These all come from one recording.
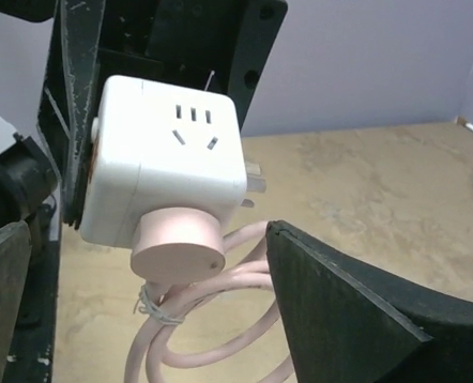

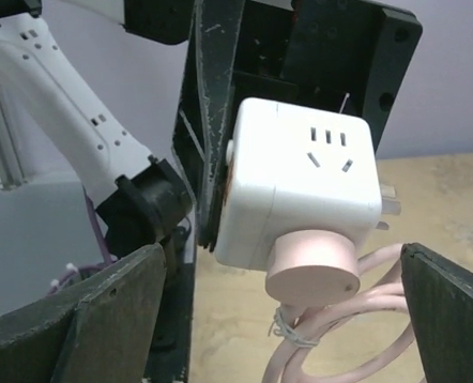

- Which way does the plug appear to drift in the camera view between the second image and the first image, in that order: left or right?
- Left.
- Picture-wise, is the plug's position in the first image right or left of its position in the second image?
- Left.
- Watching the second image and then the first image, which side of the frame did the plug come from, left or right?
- Right.
